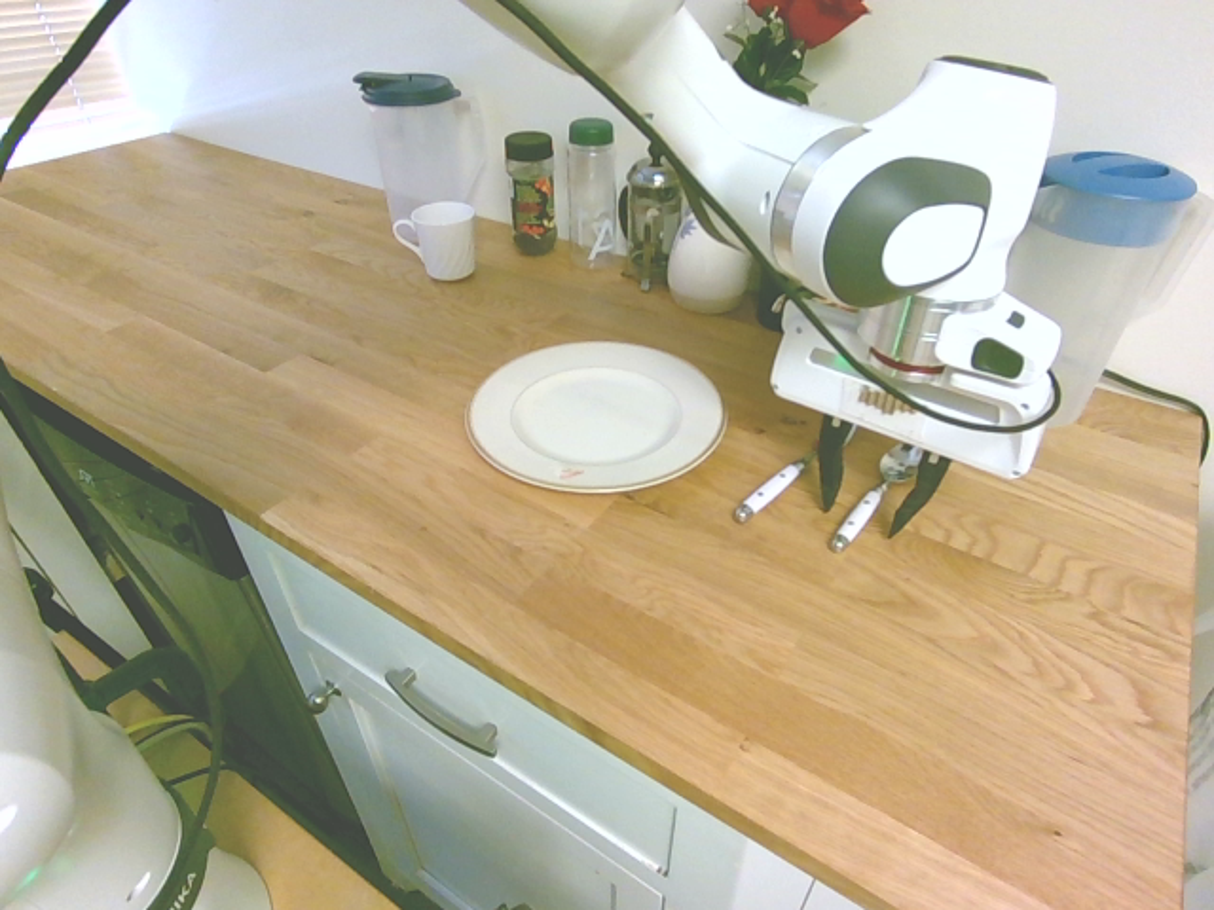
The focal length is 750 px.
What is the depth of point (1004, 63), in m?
0.408
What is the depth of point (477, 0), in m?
0.281
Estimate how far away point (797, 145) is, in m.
0.426
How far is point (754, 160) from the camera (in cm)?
44.6
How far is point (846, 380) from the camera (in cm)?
56.5
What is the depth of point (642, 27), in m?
0.287
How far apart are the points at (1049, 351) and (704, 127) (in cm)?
25.8
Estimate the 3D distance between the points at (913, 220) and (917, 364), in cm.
14.6
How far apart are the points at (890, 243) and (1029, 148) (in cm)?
10.8
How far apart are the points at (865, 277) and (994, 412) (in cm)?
17.4
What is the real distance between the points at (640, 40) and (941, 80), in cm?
21.3
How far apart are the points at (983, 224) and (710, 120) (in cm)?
16.7
